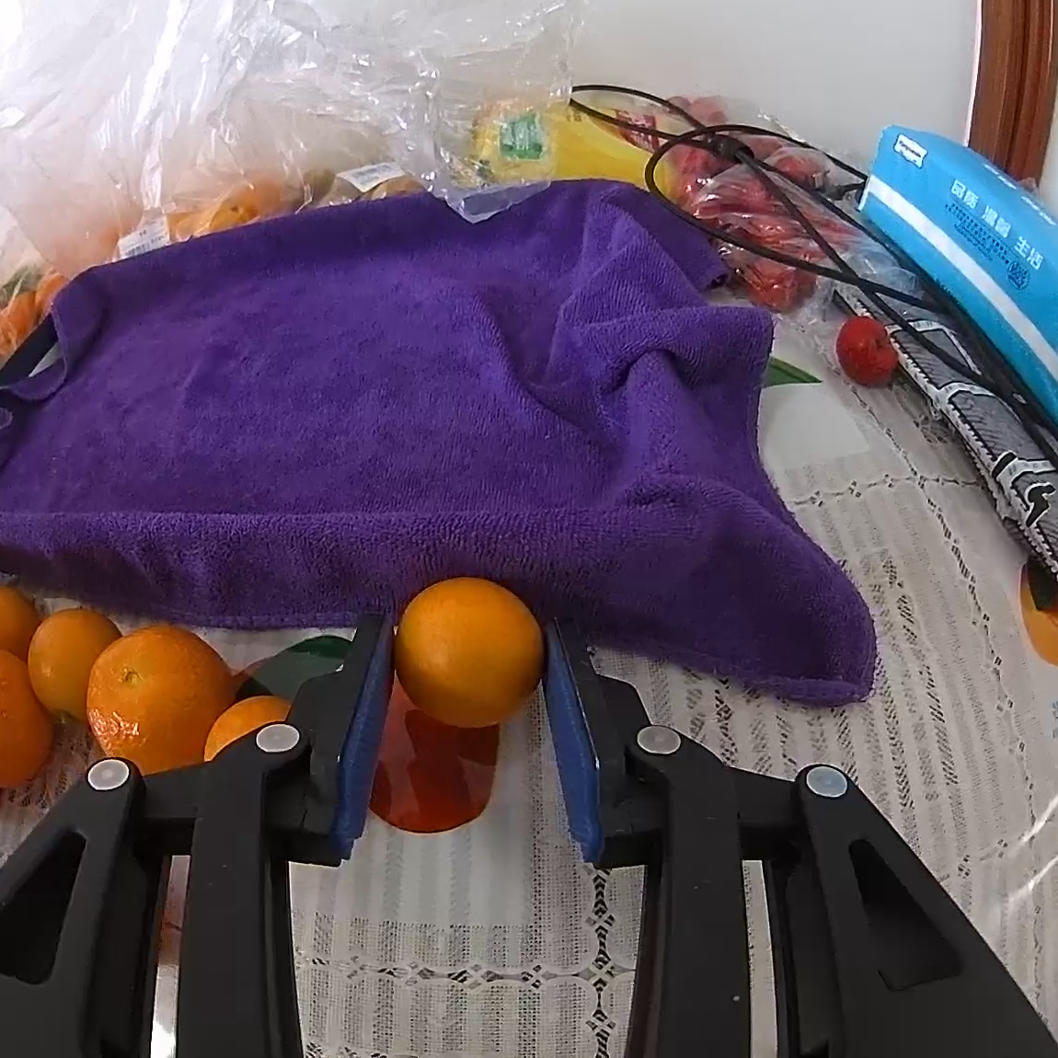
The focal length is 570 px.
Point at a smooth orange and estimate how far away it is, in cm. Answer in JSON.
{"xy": [469, 644], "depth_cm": 10.4}
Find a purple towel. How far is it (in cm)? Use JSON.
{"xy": [301, 420], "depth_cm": 20.5}
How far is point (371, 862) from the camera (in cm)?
10.9
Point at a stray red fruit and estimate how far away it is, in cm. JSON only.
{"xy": [863, 350], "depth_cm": 17.5}
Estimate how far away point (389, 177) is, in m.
0.277
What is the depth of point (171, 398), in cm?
23.1
